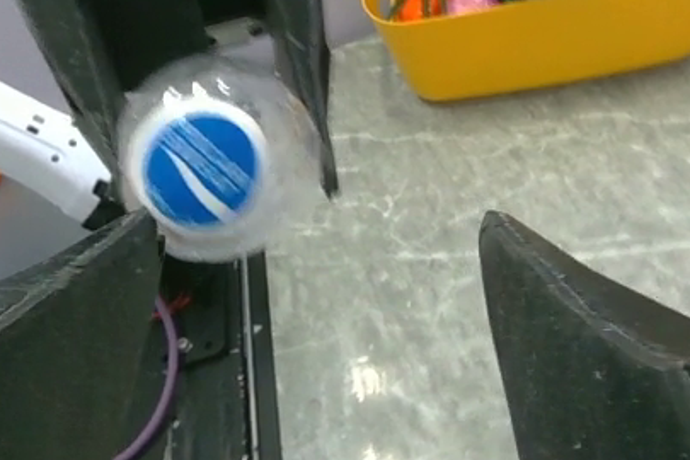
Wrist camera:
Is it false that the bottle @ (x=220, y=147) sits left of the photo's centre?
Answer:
no
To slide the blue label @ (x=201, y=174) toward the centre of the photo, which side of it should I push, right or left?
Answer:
left
